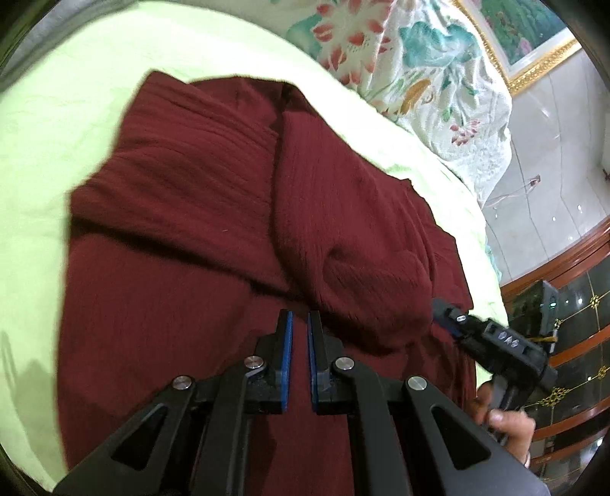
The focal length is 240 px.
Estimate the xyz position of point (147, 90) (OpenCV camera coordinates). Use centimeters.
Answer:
(-11.6, -12.7, 11.8)

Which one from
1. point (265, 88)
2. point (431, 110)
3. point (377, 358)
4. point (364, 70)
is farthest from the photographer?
point (431, 110)

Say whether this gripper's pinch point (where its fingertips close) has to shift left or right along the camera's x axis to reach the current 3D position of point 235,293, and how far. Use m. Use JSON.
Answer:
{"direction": "left", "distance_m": 0.034}

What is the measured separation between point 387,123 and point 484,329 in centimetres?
46.2

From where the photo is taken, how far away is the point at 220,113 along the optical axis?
14.9 centimetres

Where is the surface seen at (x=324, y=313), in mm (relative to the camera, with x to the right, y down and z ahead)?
(16, 36, 150)

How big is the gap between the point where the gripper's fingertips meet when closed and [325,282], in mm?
32

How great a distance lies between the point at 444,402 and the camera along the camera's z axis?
0.170 ft

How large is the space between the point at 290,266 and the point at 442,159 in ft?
2.228

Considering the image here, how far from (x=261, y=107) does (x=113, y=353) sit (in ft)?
0.784

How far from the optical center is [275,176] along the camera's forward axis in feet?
0.529

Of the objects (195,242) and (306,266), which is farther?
(306,266)

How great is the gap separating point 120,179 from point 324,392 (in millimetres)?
132

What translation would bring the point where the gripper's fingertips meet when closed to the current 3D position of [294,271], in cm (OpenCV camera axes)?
(-0.3, -2.6, 1.6)

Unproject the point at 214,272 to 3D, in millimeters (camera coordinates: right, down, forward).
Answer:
(-46, 8, 120)

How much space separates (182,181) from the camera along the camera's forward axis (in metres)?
0.117

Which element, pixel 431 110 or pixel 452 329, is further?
pixel 431 110

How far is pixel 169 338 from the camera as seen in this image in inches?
3.62

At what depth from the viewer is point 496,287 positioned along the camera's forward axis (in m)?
0.526

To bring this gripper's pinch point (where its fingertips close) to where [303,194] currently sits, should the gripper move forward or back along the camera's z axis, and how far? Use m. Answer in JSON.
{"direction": "forward", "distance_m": 0.032}

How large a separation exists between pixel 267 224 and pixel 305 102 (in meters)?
0.175

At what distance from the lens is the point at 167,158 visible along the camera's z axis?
110mm

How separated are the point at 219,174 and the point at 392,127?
0.474m

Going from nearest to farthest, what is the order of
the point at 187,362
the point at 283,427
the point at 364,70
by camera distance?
the point at 187,362
the point at 283,427
the point at 364,70

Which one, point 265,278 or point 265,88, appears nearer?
point 265,278

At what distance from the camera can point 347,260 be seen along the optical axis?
0.161 m

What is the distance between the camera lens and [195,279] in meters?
0.112
